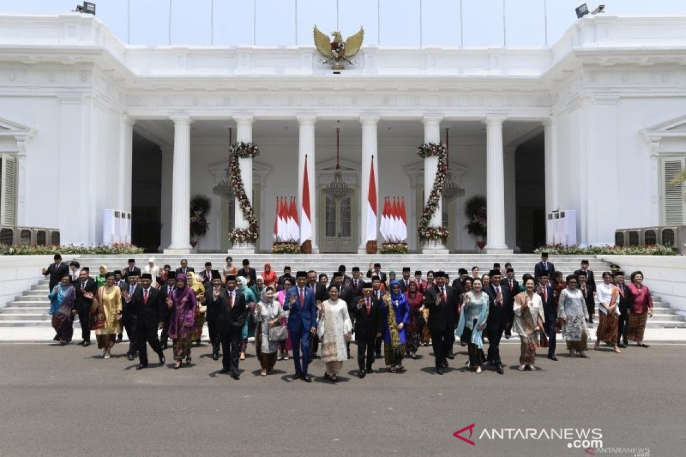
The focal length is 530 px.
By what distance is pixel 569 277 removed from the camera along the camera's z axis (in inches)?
377

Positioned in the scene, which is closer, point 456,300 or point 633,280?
point 456,300

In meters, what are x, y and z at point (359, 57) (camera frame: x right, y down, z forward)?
(0.68, -6.88, 21.39)

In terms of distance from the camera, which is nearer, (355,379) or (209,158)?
(355,379)

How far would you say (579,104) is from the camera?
19156 mm

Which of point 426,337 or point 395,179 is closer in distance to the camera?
point 426,337

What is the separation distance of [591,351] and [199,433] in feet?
25.9

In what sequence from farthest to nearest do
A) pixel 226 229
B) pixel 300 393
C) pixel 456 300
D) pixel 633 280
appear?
pixel 226 229 > pixel 633 280 > pixel 456 300 > pixel 300 393

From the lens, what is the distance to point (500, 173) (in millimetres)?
21625

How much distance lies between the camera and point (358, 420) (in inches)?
227

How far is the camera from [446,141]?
24109 mm

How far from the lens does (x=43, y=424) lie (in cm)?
553

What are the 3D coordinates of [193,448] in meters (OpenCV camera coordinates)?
(-1.37, 2.02, 4.88)

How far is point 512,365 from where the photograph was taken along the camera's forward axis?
8742 millimetres

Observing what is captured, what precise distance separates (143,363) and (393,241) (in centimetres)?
1300

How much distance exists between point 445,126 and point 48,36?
53.4ft

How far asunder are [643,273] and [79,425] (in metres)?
14.8

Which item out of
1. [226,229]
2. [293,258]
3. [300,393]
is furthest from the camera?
[226,229]

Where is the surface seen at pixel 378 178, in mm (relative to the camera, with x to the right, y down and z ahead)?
(1820, -2548, 27109)

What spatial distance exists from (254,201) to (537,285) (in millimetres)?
17776

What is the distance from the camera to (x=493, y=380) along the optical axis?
25.1 feet

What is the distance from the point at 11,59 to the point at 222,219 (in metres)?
11.4

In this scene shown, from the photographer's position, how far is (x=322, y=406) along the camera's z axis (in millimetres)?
6309
